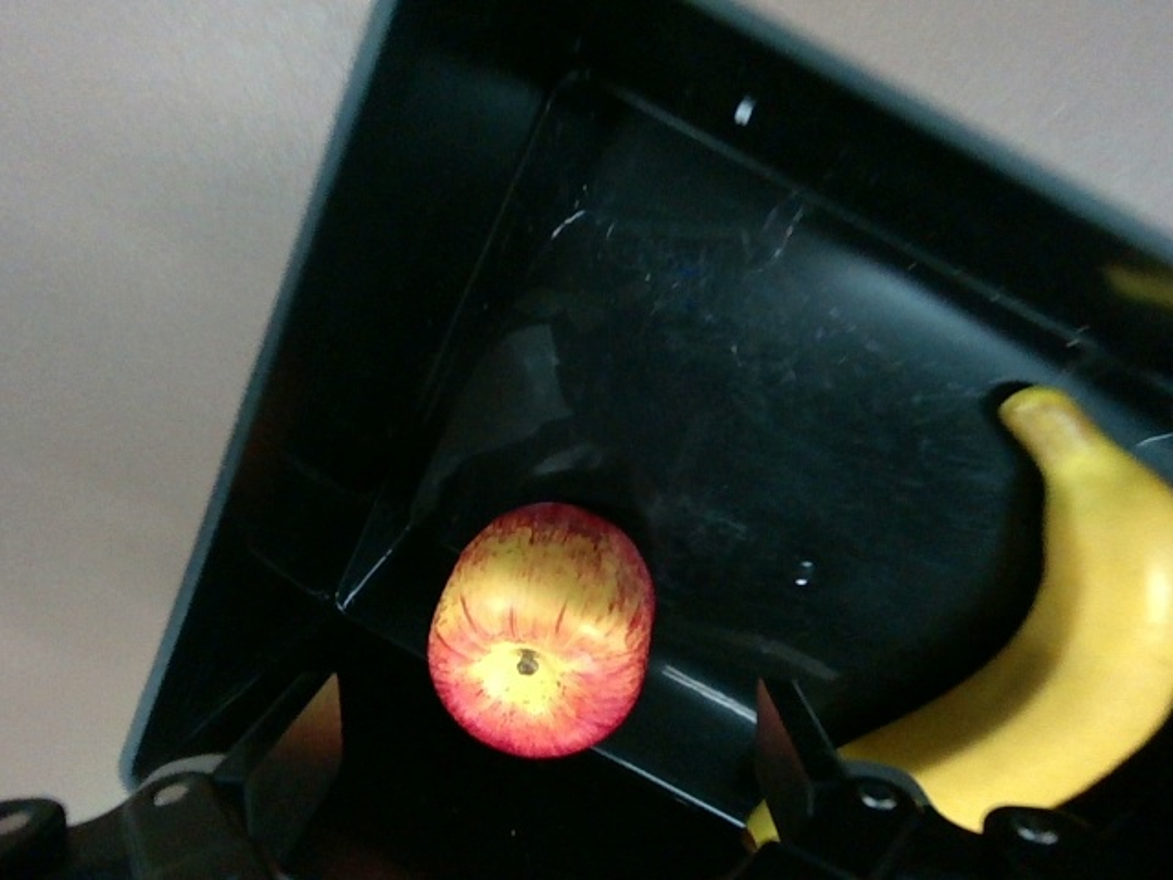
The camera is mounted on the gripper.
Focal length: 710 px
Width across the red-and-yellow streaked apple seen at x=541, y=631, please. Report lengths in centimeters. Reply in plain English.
To fit around the red-and-yellow streaked apple seen at x=541, y=631, the fingers should spread 6.3 centimeters.
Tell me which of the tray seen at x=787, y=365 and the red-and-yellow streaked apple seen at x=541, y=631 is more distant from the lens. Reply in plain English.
Seen from the camera, of the tray seen at x=787, y=365 and the red-and-yellow streaked apple seen at x=541, y=631 the further one is the tray.
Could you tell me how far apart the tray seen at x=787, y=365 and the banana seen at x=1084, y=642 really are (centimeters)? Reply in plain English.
In the real scene, the tray seen at x=787, y=365 and the banana seen at x=1084, y=642 are separated by 11.9 centimeters, point to point.
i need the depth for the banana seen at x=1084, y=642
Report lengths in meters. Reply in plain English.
From the viewpoint of this photo, the banana seen at x=1084, y=642 is 0.207 meters away.
